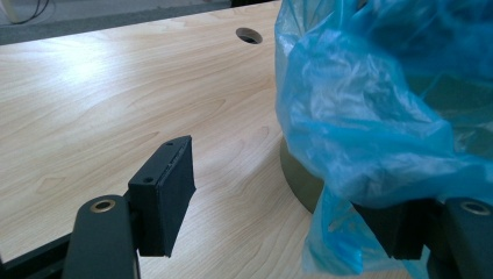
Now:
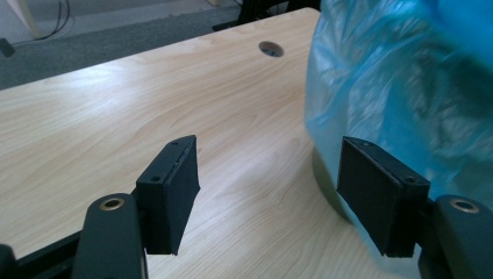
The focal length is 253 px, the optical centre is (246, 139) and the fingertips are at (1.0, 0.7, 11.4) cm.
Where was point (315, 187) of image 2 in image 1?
[282, 178]
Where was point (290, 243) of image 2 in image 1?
[248, 237]
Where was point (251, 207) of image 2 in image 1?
[208, 196]
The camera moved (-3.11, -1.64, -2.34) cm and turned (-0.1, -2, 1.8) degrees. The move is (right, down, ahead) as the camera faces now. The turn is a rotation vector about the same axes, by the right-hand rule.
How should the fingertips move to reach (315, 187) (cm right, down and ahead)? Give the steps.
Match in image 1: (282, 178)
Lens distortion: small
With the camera's turn undone = (282, 178) rotated by (0.1, 2, -1.8) degrees = (292, 176)
Disparity in x = 292 - 315 = -23 px
Pixels from centre = 292 - 246 = 46 px
Depth = (focal length * move right - pixels from centre * move ahead) / disparity = (253 * (-3.11) - 46 * (-2.34)) / (-23) = (-786.83 - (-107.64)) / (-23) = -679.19 / (-23) = 29.5 cm
Right of the camera = (x - centre x) * depth / focal length = (315 - 246) * 29.5 / 253 = 8.0 cm
Down from the camera = (y - centre y) * depth / focal length = (187 - 139) * 29.5 / 253 = 5.6 cm
Offset = (right, down, depth) - fingertips = (8.0, 5.6, 29.5) - (1.0, 0.7, 11.4) = (7.0, 4.9, 18.1) cm
Between the fingers? no
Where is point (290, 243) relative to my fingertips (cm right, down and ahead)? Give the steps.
Match in image 1: (248, 237)
Lens distortion: small
With the camera's turn undone = (248, 237) rotated by (0.1, 2, -1.8) degrees = (260, 236)
Disparity in x = 260 - 290 = -30 px
Pixels from centre = 260 - 246 = 14 px
Depth = (focal length * move right - pixels from centre * move ahead) / disparity = (253 * (-3.11) - 14 * (-2.34)) / (-30) = (-786.83 - (-32.76)) / (-30) = -754.07 / (-30) = 25.1 cm
Right of the camera = (x - centre x) * depth / focal length = (290 - 246) * 25.1 / 253 = 4.4 cm
Down from the camera = (y - centre y) * depth / focal length = (243 - 139) * 25.1 / 253 = 10.3 cm
Offset = (right, down, depth) - fingertips = (4.4, 10.3, 25.1) - (1.0, 0.7, 11.4) = (3.4, 9.6, 13.7) cm
Between the fingers? no
